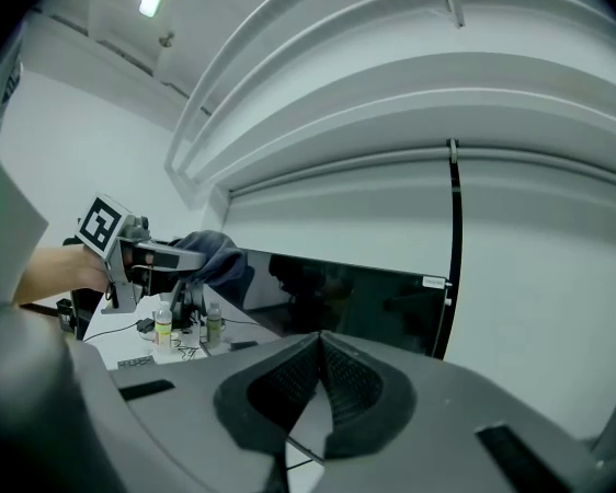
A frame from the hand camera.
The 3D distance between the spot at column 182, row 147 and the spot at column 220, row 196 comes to 1169mm.
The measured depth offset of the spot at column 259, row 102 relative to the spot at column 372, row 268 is 755mm.
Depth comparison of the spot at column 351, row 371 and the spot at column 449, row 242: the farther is the spot at column 449, row 242.
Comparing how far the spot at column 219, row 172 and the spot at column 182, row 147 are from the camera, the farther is the spot at column 182, row 147.
